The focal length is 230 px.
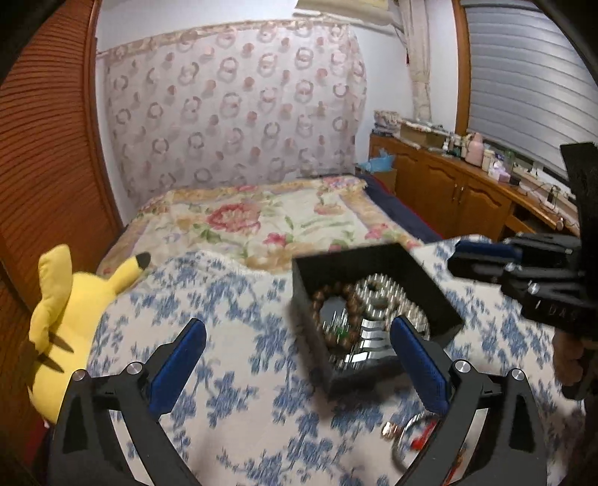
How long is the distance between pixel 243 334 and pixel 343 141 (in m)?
2.105

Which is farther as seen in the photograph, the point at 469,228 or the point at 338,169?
the point at 338,169

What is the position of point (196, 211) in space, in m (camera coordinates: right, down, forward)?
(-0.525, -0.218, 1.080)

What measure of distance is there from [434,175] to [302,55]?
144.5 cm

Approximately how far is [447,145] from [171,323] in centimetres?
198.9

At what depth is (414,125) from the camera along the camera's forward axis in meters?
1.379

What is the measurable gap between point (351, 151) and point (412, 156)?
0.645m

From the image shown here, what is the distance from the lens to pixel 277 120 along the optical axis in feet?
5.637

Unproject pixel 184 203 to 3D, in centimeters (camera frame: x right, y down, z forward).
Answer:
(-62.0, -27.1, 111.5)

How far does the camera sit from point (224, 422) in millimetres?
147

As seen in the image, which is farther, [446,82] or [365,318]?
[446,82]

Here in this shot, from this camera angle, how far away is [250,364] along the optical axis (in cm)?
19.4

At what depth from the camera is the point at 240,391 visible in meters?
0.171

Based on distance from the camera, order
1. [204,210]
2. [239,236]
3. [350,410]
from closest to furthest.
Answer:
[350,410], [239,236], [204,210]

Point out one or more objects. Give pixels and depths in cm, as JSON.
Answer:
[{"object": "blue-flowered cloth", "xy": [232, 329], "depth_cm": 22.5}]

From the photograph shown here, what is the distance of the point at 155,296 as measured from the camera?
0.254m

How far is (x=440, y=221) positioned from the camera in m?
1.400

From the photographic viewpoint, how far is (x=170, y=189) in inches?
69.80
